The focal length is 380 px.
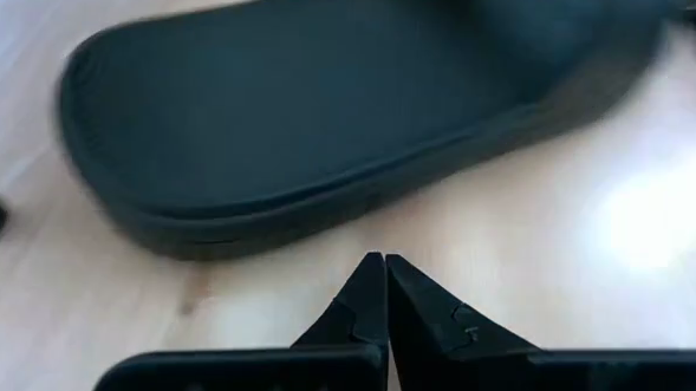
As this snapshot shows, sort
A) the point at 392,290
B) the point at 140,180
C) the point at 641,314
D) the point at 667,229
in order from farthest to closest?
the point at 667,229 → the point at 641,314 → the point at 140,180 → the point at 392,290

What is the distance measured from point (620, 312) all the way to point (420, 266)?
0.072 m

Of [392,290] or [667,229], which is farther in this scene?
[667,229]

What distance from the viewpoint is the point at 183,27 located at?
0.144 m

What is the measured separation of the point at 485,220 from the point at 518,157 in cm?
3.8

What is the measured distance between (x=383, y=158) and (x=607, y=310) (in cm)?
9.3

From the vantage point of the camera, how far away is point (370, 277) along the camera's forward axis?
87 millimetres

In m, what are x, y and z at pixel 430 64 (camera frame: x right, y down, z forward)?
(0.032, -0.051, 0.148)

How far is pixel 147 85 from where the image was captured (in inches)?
4.99

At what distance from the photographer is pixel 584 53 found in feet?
0.467

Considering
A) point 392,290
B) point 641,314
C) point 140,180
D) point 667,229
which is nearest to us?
point 392,290

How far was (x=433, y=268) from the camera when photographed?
12.9 cm

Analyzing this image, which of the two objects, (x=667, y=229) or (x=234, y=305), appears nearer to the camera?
(x=234, y=305)

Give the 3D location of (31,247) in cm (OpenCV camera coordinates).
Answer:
(-9.5, 1.6, 11.4)

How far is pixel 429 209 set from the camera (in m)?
0.141

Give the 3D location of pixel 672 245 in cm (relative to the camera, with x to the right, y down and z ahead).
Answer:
(12.7, 1.9, 14.8)

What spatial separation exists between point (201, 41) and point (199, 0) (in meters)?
0.064

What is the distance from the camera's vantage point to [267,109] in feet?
0.419

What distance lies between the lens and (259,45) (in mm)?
143

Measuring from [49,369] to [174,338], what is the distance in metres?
0.030

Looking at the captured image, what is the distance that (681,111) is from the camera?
191mm
